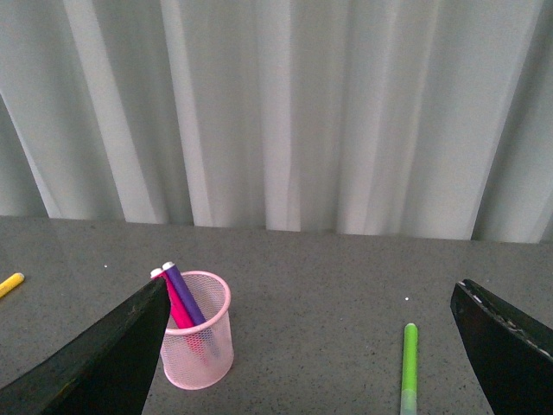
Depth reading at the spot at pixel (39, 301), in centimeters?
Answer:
49 cm
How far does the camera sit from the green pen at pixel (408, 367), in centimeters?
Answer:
38 cm
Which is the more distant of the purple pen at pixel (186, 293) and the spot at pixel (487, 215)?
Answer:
the spot at pixel (487, 215)
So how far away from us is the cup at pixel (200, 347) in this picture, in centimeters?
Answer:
34 cm
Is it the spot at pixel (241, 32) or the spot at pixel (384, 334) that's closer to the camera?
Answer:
the spot at pixel (384, 334)
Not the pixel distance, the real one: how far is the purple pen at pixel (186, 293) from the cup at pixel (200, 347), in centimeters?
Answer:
6 cm
